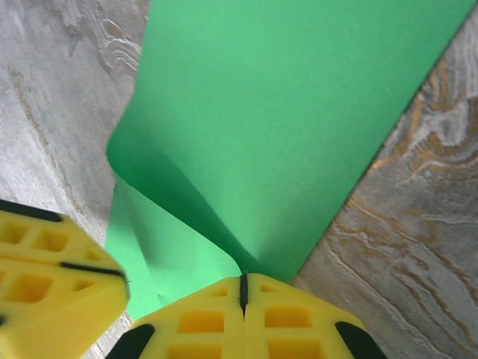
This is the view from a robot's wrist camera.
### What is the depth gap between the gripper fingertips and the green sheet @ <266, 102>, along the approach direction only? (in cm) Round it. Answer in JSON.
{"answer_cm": 2}

